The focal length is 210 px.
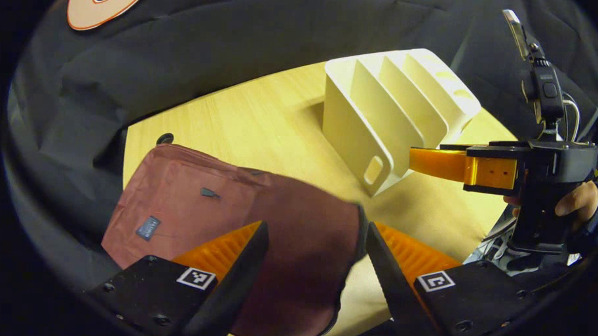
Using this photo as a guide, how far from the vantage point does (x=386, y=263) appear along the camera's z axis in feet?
0.324

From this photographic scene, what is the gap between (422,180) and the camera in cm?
42.7

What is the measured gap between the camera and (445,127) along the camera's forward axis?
1.074ft

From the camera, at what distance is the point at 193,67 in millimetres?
451

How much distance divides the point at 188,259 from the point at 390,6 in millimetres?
844

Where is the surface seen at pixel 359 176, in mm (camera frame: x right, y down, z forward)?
(123, 21, 413)

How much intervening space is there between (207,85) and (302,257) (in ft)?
1.871

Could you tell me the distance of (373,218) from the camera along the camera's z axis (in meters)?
0.387

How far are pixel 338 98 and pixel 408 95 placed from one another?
0.173 metres

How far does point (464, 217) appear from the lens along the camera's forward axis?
0.368 metres

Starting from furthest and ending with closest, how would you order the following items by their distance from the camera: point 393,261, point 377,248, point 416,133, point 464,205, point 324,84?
point 324,84 → point 464,205 → point 416,133 → point 377,248 → point 393,261

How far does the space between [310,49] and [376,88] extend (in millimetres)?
355

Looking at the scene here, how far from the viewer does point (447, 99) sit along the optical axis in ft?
1.191

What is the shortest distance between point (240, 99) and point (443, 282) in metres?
0.635

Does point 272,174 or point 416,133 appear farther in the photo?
point 272,174

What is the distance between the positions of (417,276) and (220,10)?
570mm

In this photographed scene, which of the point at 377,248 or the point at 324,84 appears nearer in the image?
the point at 377,248

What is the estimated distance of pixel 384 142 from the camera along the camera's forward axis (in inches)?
16.35

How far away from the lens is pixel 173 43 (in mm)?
348

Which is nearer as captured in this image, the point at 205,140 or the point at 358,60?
the point at 358,60

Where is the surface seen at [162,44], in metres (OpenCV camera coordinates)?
(-0.335, -0.314, 0.330)

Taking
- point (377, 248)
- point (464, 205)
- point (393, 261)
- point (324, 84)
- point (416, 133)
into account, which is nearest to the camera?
point (393, 261)

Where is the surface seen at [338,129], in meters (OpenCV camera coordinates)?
(0.081, -0.088, 0.413)
